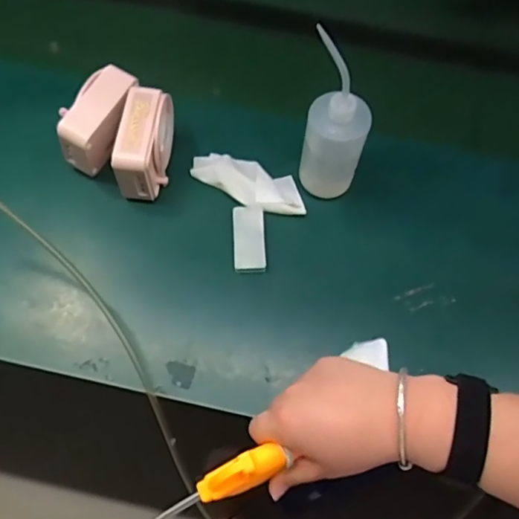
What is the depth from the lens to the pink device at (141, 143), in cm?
70.8
